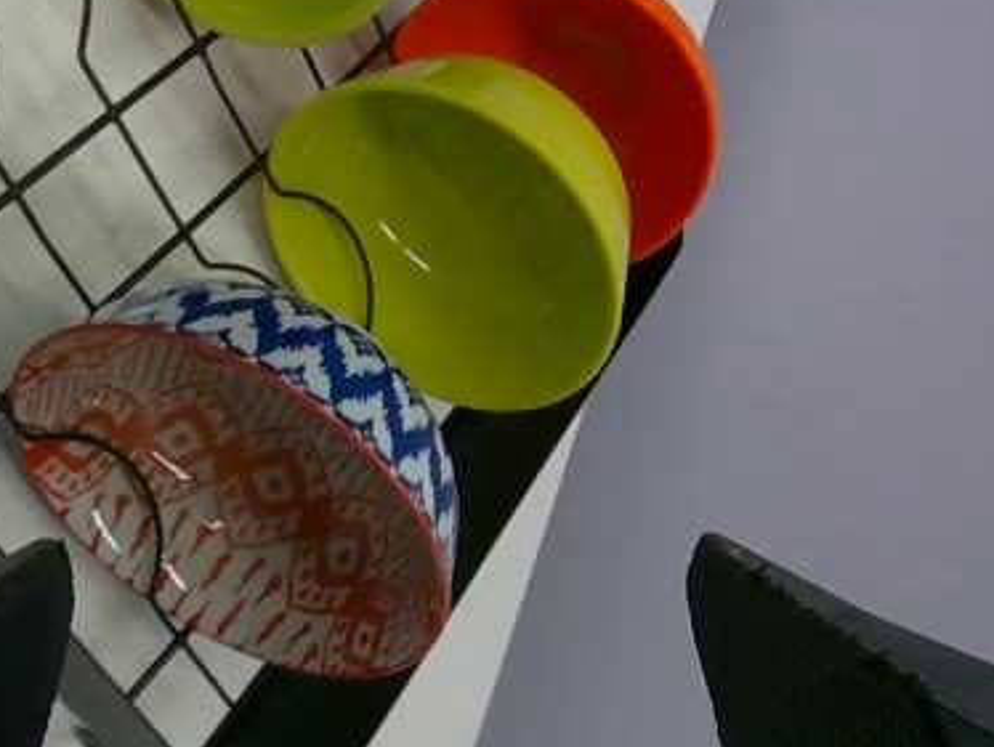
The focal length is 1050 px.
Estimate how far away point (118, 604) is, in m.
0.301
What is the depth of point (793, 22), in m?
0.593
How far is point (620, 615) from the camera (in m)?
0.496
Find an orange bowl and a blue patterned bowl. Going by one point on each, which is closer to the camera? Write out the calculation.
Orange bowl: at (570, 17), depth: about 32.4 cm
Blue patterned bowl: at (293, 461), depth: about 29.4 cm
Depths: 29.4 < 32.4
Answer: blue patterned bowl
